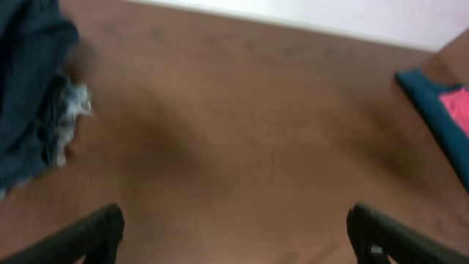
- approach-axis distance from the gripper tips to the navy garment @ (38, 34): 0.220 m
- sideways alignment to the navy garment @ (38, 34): left 0.226 m
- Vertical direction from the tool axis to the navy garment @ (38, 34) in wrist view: up
